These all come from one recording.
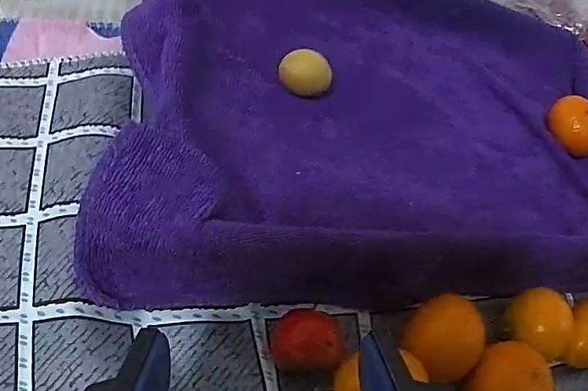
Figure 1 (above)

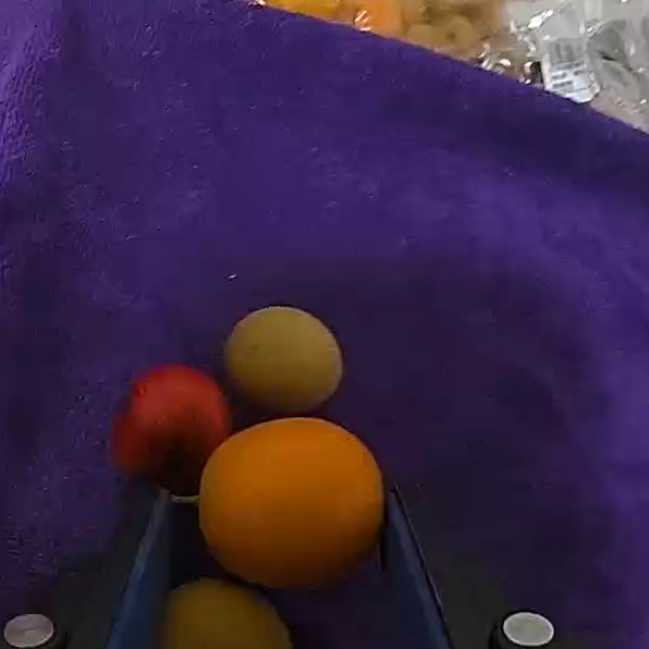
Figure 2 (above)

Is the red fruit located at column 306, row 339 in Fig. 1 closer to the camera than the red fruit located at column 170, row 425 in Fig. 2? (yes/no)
No

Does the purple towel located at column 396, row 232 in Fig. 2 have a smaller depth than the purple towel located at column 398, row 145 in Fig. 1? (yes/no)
Yes

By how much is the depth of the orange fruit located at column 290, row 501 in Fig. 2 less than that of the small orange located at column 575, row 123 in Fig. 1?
154 millimeters

